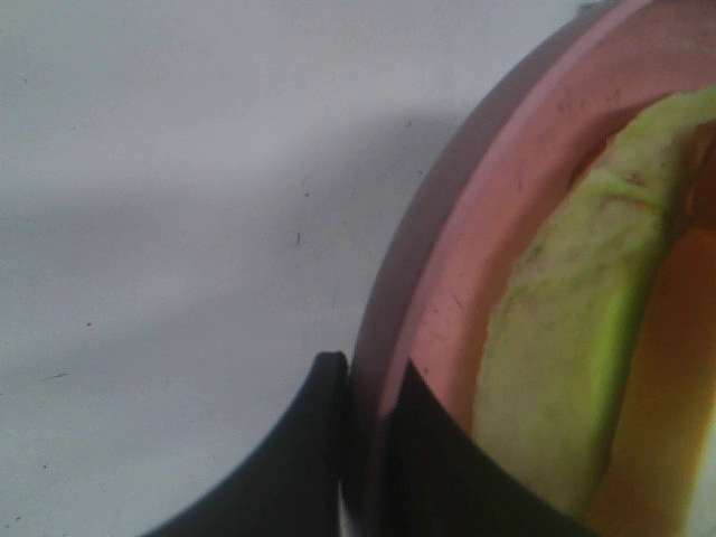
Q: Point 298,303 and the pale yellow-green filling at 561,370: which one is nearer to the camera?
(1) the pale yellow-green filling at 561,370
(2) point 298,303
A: 1
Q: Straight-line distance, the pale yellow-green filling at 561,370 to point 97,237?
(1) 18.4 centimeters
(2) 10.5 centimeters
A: 1
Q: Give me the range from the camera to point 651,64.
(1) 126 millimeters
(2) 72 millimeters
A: 1
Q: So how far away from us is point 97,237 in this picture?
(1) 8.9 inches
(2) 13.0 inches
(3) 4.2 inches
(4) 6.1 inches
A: 1
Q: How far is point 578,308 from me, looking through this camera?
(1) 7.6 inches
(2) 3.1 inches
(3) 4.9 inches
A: 3
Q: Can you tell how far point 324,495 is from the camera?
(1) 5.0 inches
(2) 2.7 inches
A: 2
